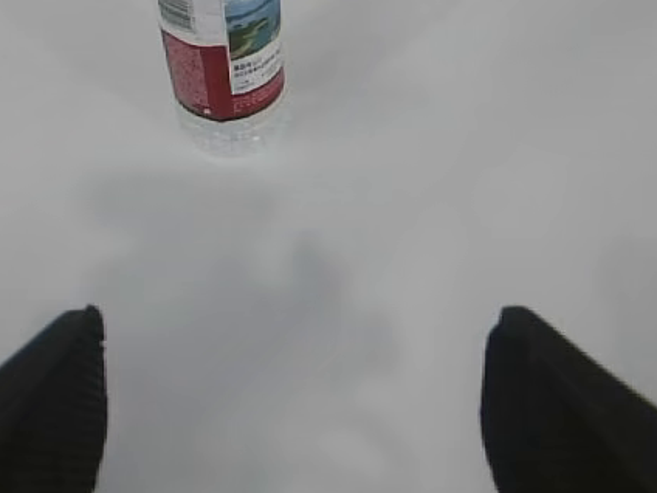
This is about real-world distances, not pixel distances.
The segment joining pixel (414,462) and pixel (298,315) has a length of 8.5 cm.
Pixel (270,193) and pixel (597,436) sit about 33.5 cm from each other.
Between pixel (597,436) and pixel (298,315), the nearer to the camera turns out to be pixel (597,436).
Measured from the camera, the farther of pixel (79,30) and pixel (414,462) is pixel (79,30).
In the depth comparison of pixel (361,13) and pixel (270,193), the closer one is pixel (270,193).
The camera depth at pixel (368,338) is 36.8 cm.
